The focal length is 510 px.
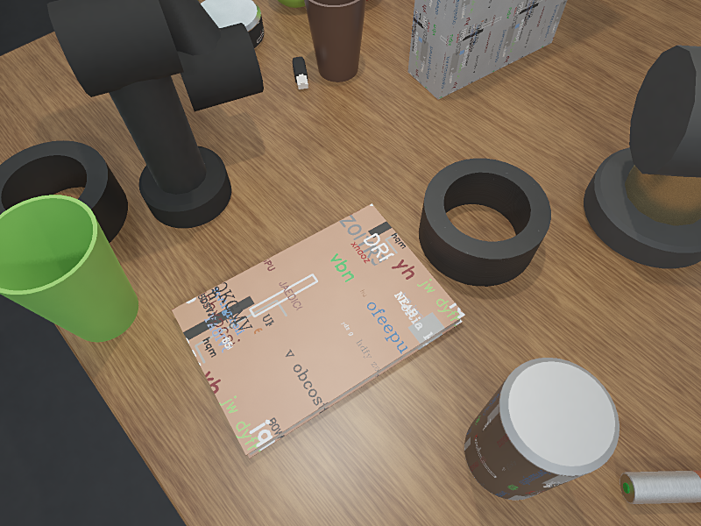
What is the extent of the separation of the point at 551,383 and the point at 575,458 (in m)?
0.04

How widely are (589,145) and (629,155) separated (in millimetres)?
60

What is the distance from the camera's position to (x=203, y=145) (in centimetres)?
55.8

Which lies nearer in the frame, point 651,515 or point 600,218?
point 651,515

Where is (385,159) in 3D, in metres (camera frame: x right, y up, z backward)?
(0.038, 0.110, -0.545)

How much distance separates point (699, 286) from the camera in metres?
0.46

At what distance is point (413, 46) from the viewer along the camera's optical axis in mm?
580

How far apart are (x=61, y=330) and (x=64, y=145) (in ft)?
0.60

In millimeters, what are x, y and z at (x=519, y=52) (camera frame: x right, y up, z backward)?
(202, 252, -612)

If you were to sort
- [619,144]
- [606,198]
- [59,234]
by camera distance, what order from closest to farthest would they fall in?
1. [59,234]
2. [606,198]
3. [619,144]

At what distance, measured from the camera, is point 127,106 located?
39.0 cm

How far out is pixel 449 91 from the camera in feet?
1.94

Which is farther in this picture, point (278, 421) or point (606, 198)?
point (606, 198)

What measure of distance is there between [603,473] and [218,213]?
0.40m

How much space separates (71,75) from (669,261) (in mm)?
682

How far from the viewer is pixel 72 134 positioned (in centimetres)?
57.0

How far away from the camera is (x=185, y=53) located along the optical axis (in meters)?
0.45

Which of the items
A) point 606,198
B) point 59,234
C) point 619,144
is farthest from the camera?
point 619,144

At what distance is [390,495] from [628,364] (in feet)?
0.74

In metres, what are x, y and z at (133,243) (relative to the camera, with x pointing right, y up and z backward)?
(-0.209, 0.019, -0.494)

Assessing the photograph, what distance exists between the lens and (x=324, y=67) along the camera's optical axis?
592mm

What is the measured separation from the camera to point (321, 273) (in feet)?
1.50
